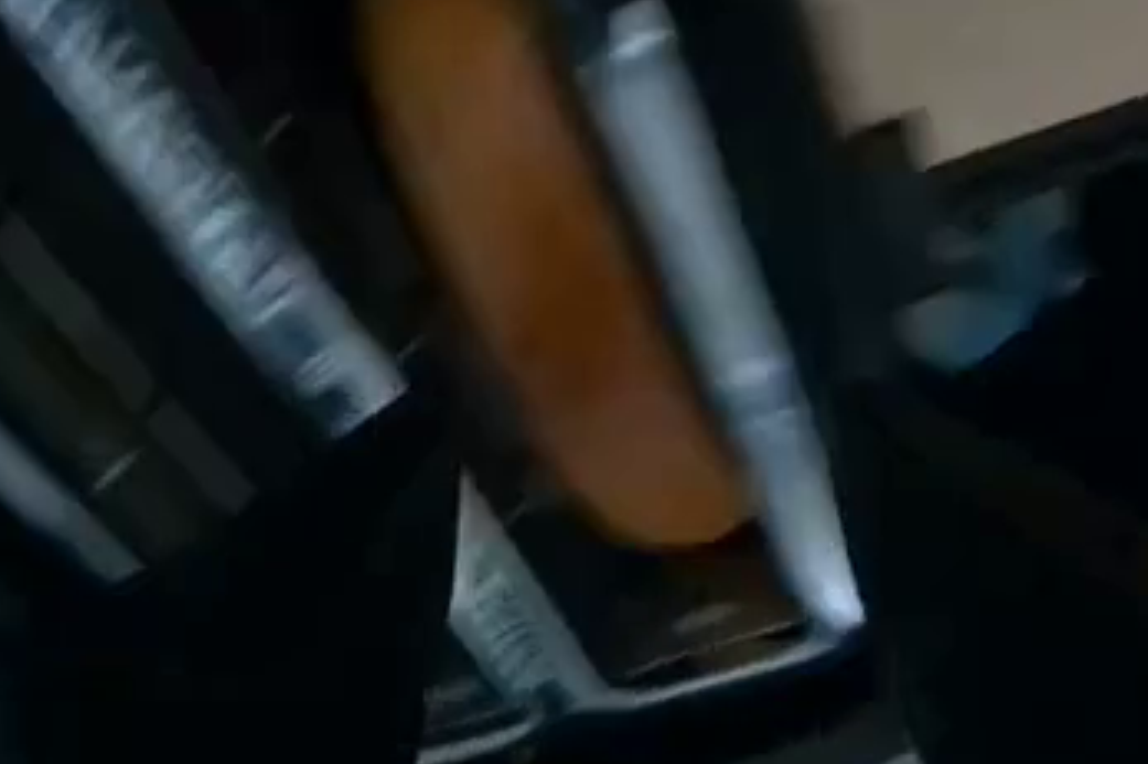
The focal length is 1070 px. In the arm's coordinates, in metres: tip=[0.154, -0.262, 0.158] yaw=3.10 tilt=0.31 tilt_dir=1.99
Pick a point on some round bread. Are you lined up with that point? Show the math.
Round bread: at (540, 289)
Spot straight below the gripper: (632, 335)
Offset right in the picture ≈ -0.010 m
Offset up in the picture ≈ 0.008 m
Picture right, in the arm's axes = (cos(yaw), sin(yaw)) = (cos(3.10), sin(3.10)) = (-0.999, 0.042)
Picture up, in the arm's axes = (-sin(yaw), cos(yaw)) = (-0.042, -0.999)
Move = offset right · picture right + offset up · picture up = -0.010 · (-0.999, 0.042) + 0.008 · (-0.042, -0.999) = (0.010, -0.008) m
Target = tip + move = (0.154, -0.262) + (0.010, -0.008) = (0.164, -0.270) m
Distance to move = √(0.010² + (-0.008)²) = 0.013 m
Lined up (within 0.02 m)? 0.013 < 0.02, so yes
